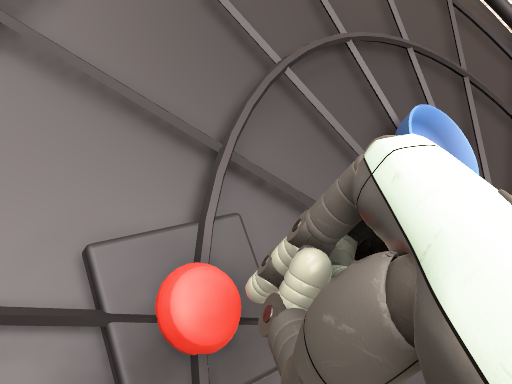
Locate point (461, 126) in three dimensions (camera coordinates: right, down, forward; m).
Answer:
(0.261, -0.083, 0.515)

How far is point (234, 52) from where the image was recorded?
13.58 inches

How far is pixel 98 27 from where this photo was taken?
281 mm

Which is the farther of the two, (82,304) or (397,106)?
(397,106)

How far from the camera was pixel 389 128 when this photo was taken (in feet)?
1.397

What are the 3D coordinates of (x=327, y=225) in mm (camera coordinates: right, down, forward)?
(27, 13, 153)

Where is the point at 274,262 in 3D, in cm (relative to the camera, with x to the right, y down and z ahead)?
(0.8, 3.0, 17.3)

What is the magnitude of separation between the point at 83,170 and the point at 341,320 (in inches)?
7.45

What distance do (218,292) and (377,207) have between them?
128mm

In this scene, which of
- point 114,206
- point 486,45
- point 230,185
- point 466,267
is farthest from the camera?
point 486,45

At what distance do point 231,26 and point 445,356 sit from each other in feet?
1.103

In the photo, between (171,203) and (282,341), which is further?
(171,203)

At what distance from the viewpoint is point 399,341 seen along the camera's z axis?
0.091 m

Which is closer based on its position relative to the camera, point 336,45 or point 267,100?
point 267,100

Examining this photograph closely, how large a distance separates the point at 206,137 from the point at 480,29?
1.980 feet

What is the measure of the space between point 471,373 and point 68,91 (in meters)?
0.255

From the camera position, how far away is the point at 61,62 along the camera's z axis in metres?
0.256

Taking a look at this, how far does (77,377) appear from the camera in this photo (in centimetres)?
19.6

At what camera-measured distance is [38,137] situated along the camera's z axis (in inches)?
9.09

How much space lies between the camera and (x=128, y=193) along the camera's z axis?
246mm

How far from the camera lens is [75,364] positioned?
0.198 metres

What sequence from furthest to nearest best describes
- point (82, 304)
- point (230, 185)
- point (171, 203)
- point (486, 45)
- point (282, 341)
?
point (486, 45)
point (230, 185)
point (171, 203)
point (82, 304)
point (282, 341)

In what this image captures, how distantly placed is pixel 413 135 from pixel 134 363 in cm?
16.5
